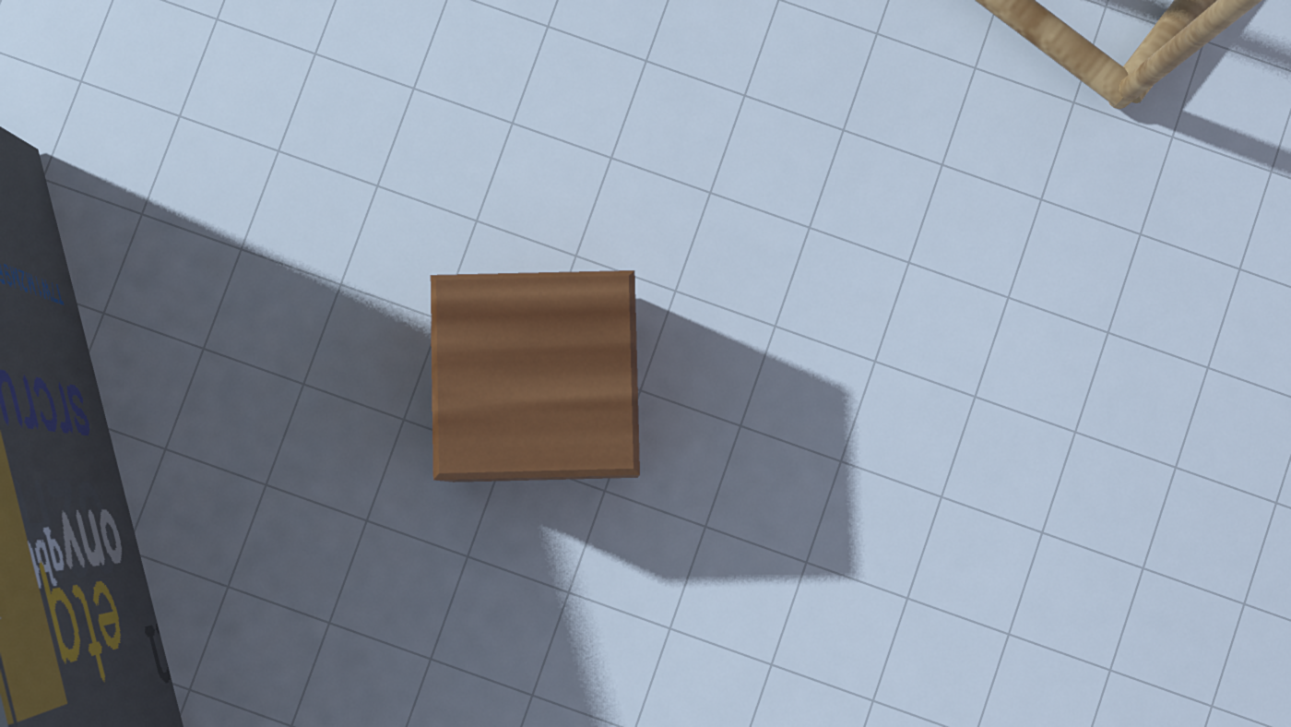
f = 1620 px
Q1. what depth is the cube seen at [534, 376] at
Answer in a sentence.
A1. That's 22.4 cm.

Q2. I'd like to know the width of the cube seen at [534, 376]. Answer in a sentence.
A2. My estimate is 2.8 cm.

